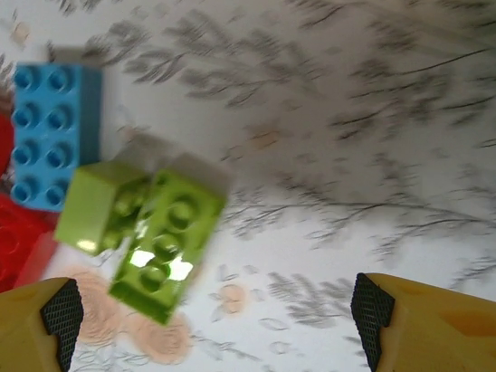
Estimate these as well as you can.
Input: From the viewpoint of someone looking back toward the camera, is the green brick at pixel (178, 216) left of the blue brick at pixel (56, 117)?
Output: yes
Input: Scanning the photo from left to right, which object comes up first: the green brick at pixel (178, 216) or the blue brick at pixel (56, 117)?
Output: the blue brick
